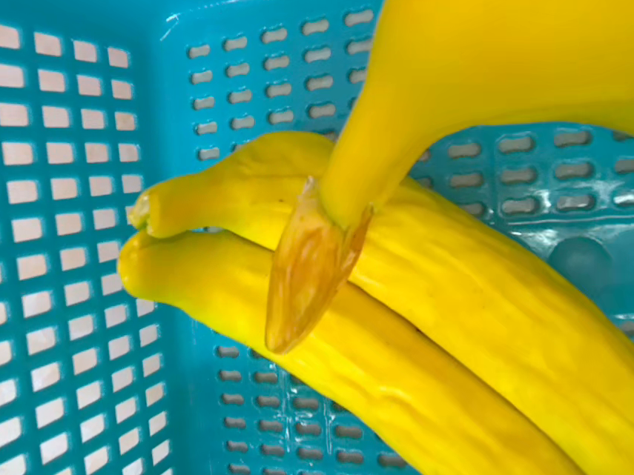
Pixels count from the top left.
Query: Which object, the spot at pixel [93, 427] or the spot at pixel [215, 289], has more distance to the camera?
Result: the spot at pixel [93, 427]
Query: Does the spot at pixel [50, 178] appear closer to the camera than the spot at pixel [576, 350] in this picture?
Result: no
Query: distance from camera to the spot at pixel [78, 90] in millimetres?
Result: approximately 160 millimeters
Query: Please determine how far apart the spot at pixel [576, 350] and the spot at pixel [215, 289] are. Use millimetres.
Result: approximately 92 millimeters
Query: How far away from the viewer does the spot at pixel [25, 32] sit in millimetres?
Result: approximately 142 millimeters
